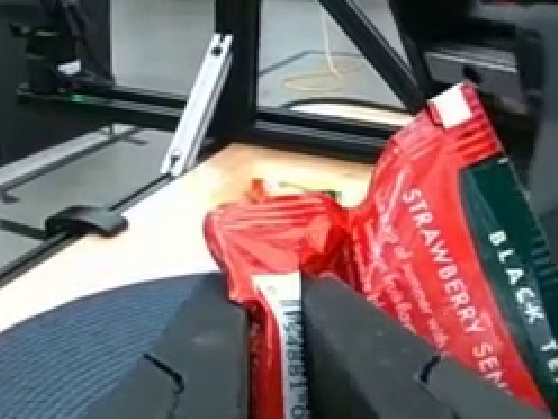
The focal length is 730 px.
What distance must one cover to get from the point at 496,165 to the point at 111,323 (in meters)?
0.332

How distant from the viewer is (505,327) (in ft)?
0.358

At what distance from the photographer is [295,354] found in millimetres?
91

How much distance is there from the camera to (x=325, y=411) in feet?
0.268

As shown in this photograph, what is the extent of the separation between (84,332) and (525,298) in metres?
0.331

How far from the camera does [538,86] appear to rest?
0.471 ft

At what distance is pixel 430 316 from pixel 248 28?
0.596 metres

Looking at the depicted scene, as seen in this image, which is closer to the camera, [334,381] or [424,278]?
[334,381]

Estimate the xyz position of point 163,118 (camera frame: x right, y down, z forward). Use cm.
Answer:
(-12.1, -9.4, 73.7)

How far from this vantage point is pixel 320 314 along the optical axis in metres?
0.089

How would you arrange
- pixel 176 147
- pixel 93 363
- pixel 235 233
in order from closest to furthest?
pixel 235 233, pixel 93 363, pixel 176 147

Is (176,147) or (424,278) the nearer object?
(424,278)

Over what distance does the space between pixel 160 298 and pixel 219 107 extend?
1.048 ft

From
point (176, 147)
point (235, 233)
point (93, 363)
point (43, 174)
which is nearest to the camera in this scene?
point (235, 233)

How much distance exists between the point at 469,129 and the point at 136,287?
0.360 meters

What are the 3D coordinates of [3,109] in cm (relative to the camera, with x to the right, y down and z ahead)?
(-111.3, -40.2, 279.3)

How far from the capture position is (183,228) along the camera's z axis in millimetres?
539

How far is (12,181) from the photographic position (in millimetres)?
2917

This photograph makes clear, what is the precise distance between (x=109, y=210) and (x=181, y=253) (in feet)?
0.316

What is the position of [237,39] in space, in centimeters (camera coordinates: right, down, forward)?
(-4.1, -16.2, 68.2)

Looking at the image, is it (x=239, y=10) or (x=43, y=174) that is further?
(x=43, y=174)

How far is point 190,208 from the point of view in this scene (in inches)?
22.68

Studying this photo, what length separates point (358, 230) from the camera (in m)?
0.115
